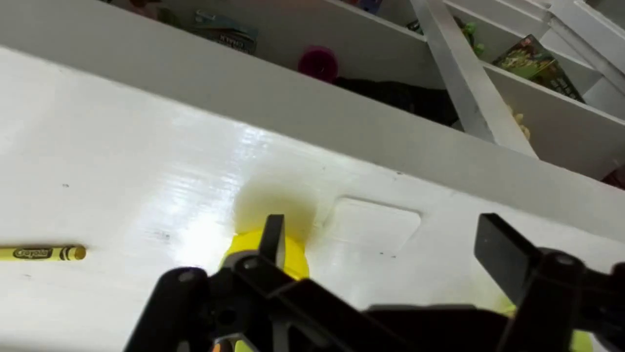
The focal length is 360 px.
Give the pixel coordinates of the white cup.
I can't spot any white cup.
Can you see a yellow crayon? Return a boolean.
true
